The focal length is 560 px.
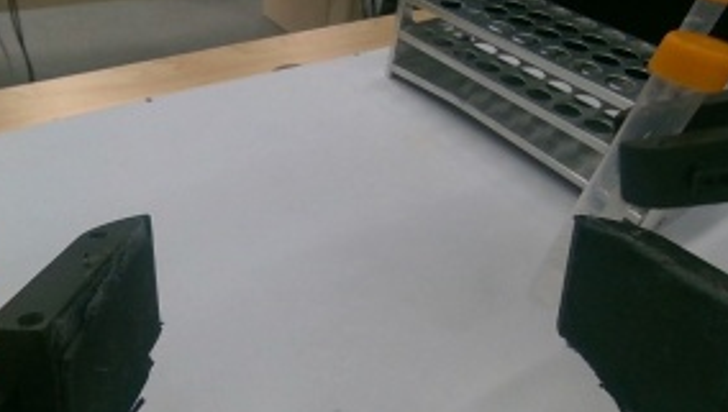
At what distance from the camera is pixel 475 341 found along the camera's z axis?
0.279 metres

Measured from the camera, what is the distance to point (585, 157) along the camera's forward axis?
0.391 metres

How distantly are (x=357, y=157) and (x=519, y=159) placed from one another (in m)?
0.118

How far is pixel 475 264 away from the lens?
12.71 inches

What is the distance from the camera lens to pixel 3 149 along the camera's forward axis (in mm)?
336

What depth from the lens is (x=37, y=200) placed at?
305mm

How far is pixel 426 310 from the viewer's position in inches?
11.41

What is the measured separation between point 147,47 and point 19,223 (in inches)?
73.43

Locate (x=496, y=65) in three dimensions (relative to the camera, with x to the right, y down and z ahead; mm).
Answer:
(95, -103, 428)

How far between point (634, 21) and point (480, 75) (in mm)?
775

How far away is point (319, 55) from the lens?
54.8cm

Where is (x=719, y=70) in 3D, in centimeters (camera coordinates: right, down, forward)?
(10.0, -3.8, 17.2)

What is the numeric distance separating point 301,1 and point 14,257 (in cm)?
191.8

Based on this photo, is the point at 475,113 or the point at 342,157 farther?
the point at 475,113

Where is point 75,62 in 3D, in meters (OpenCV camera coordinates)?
(-0.967, -0.483, 1.797)

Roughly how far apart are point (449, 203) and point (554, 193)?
0.077 meters

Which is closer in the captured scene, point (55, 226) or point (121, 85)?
point (55, 226)

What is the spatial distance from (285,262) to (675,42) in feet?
0.652

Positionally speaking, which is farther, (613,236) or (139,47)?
(139,47)

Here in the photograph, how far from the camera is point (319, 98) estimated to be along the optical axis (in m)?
0.447

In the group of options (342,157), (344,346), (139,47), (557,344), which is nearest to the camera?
(344,346)

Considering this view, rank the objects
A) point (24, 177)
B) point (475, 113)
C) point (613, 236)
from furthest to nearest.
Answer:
1. point (475, 113)
2. point (24, 177)
3. point (613, 236)

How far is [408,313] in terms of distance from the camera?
0.286 metres
